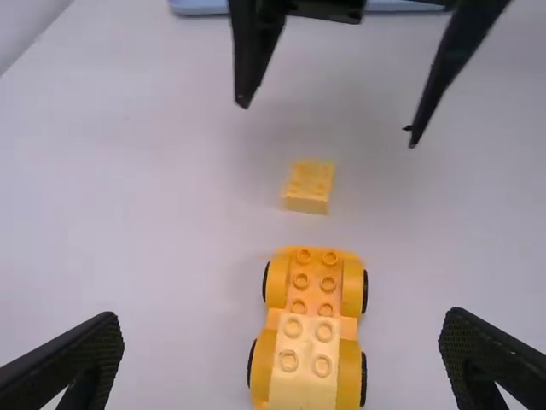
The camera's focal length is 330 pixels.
The real-world width of the loose block at pixel (x=308, y=185) is close to 3.5 centimeters.
The nearer to the camera, of the pale yellow block at pixel (x=304, y=369) and the loose block at pixel (x=308, y=185), is the pale yellow block.
